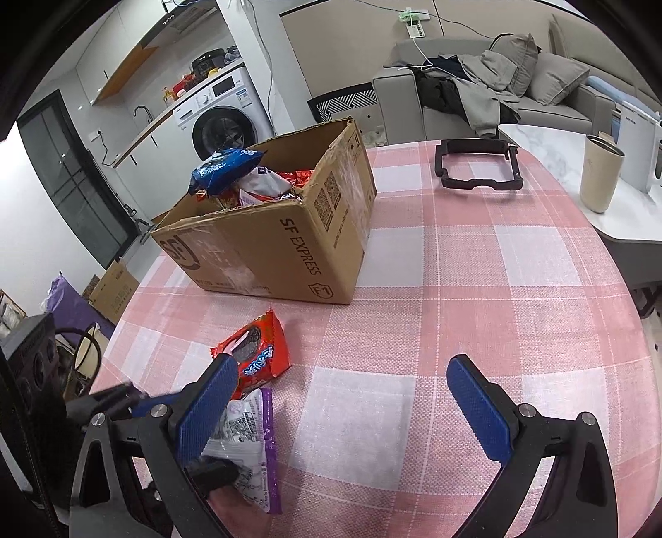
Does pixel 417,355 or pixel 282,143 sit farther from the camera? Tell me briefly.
Looks like pixel 282,143.
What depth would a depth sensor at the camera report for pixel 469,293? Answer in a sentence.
I'd say 197 millimeters.
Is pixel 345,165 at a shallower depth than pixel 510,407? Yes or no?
no
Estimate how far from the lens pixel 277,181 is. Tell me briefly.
Approximately 275 millimeters.
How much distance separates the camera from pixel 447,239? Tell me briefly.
About 242 millimeters.
